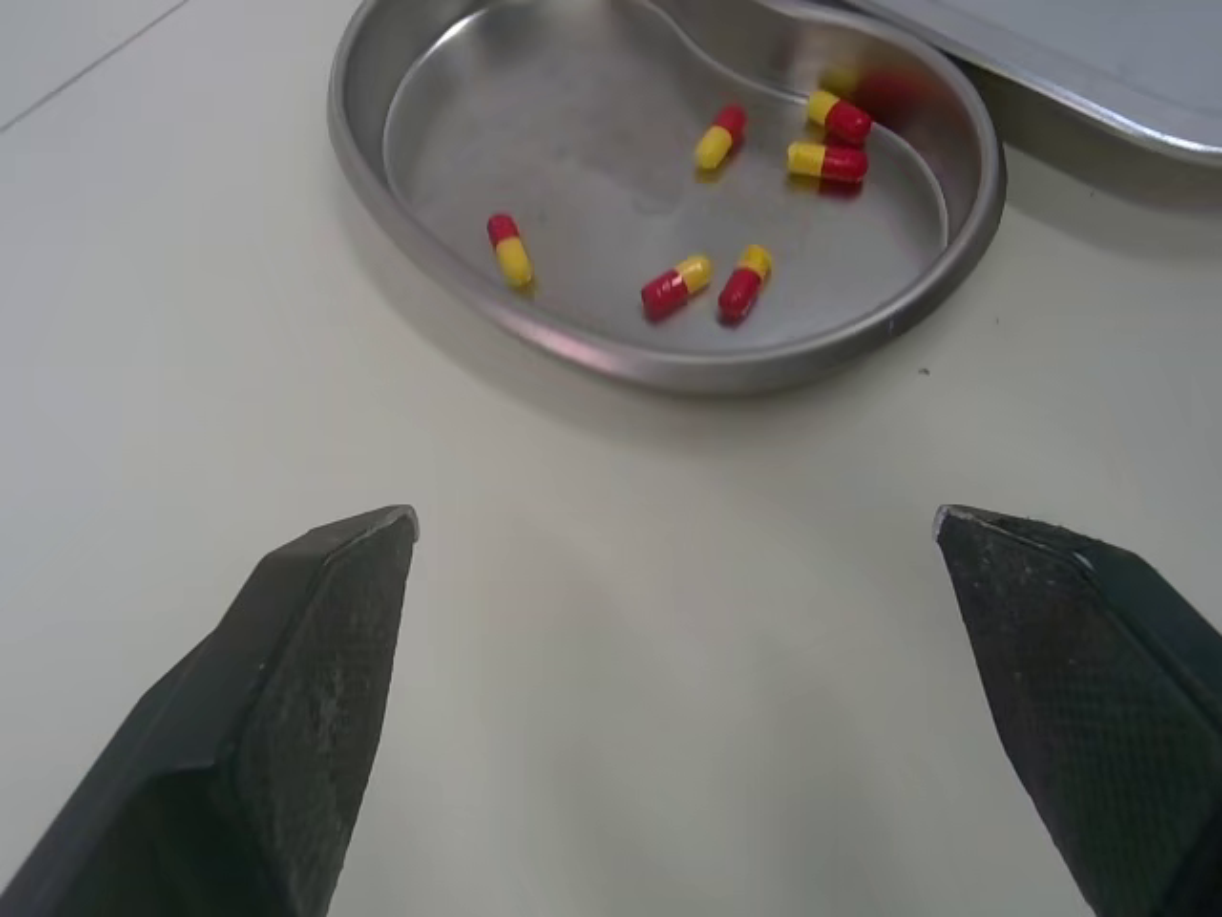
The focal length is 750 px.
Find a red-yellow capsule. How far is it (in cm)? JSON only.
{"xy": [753, 272], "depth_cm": 18.4}
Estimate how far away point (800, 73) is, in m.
0.193
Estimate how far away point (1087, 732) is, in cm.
7.1
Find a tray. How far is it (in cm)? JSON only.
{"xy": [554, 113], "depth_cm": 22.1}
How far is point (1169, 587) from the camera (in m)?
0.070
